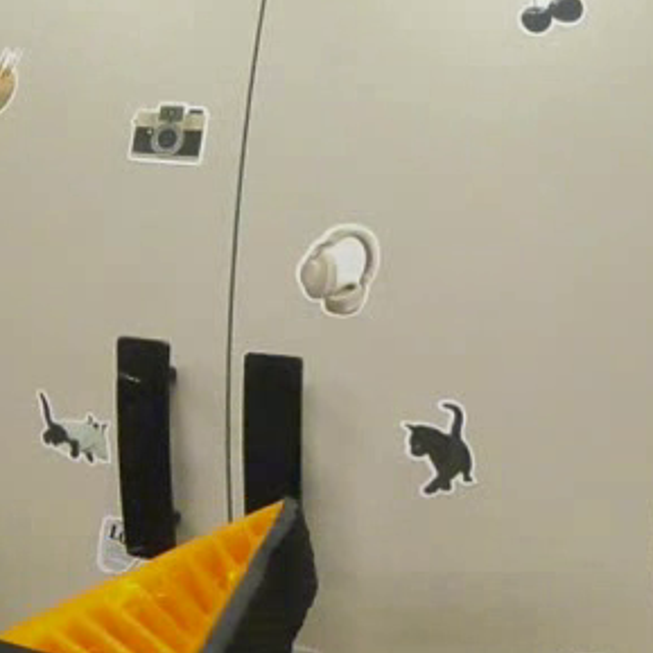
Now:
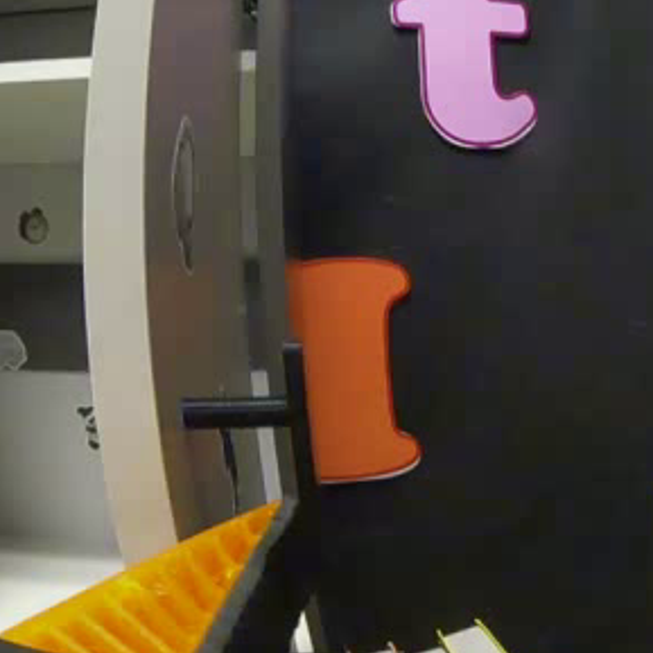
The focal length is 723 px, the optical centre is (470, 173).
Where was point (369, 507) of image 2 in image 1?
hidden
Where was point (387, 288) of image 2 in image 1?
out of view
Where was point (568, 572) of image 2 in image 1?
out of view
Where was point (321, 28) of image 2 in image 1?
hidden
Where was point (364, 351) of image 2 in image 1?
out of view
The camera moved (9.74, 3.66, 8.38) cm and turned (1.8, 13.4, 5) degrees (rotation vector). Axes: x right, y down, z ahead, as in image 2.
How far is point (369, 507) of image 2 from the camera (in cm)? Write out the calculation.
In image 1: hidden, so can't triangulate
Depth ≈ 75.6 cm
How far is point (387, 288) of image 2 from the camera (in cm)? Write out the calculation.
In image 1: out of view, so can't triangulate
Depth ≈ 82.9 cm
